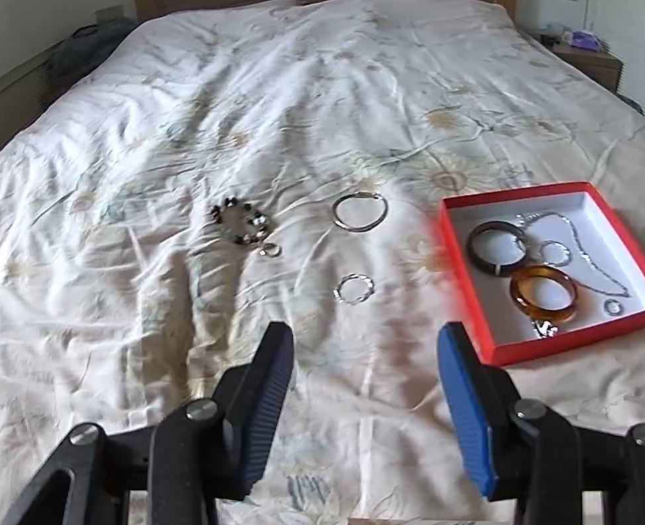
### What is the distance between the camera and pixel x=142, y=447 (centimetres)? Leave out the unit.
7.8

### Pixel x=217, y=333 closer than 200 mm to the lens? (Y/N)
N

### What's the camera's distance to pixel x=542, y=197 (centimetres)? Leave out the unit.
45.5

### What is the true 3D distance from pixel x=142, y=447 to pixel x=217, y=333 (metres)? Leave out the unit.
0.319

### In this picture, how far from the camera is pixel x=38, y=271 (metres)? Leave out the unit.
0.446

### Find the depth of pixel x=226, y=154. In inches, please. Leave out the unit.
25.2

